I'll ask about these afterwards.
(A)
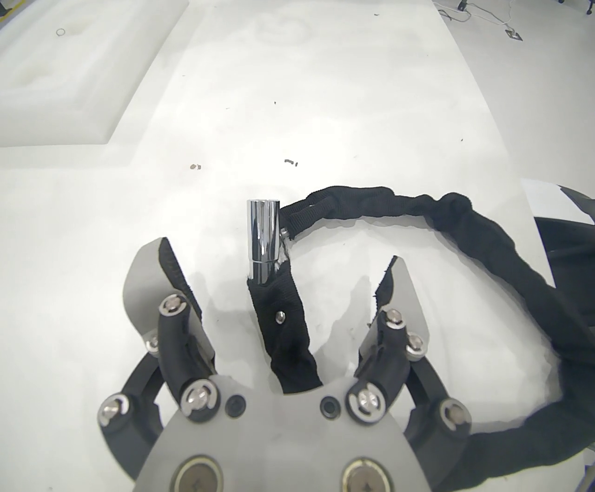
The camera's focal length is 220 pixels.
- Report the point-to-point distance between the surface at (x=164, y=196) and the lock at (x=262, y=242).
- 4.2 inches
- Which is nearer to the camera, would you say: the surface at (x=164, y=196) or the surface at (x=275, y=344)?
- the surface at (x=275, y=344)
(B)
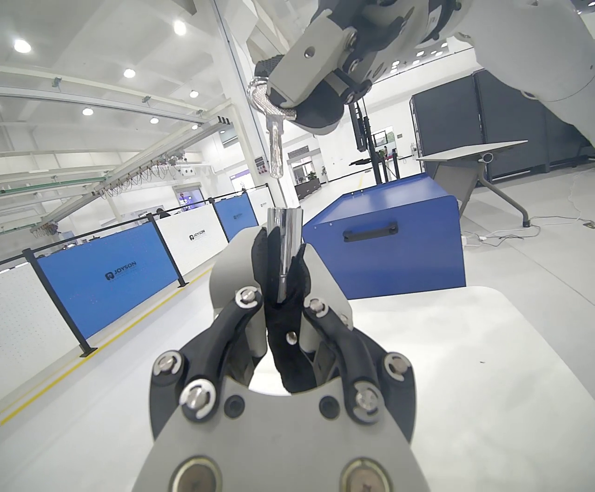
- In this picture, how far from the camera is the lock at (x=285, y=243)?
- 4.7 inches
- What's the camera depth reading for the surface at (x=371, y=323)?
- 20.0 inches
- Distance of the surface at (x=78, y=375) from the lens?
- 76.4 inches
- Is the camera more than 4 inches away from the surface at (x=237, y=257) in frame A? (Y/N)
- Y
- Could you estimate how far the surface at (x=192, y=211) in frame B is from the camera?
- 160.9 inches
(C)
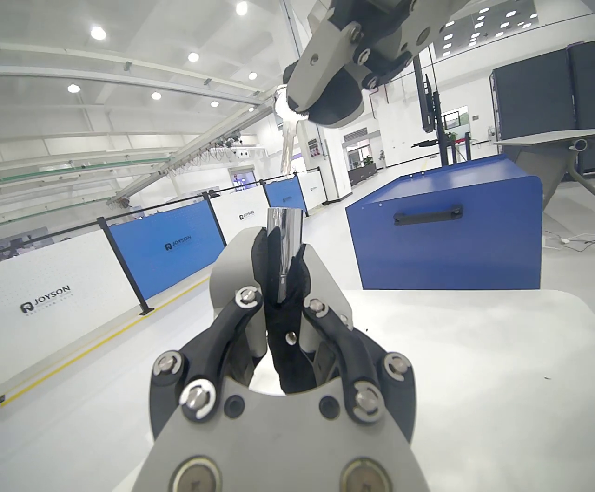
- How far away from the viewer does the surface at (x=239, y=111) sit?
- 223.2 inches
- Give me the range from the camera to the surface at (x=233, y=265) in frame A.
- 6.1 inches
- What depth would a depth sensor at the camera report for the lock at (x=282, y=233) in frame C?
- 4.9 inches
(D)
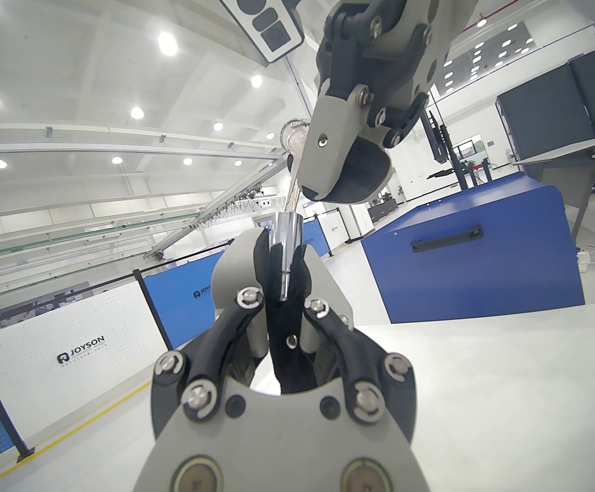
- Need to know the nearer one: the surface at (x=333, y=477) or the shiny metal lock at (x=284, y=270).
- the surface at (x=333, y=477)
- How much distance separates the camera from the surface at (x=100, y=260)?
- 182.6 inches
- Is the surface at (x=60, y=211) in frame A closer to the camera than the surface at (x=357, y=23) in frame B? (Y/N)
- N
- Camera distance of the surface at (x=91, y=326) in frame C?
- 99.1 inches
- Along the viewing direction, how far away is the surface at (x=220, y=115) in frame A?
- 8.2 inches
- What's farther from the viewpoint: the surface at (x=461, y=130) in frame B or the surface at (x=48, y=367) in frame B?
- the surface at (x=461, y=130) in frame B
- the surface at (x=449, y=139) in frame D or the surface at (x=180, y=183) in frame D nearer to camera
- the surface at (x=449, y=139) in frame D
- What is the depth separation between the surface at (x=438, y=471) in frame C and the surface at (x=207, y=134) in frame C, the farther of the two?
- 222.9 inches
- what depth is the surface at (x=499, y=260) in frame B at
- 62.1 inches
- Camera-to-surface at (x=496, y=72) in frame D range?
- 188.9 inches
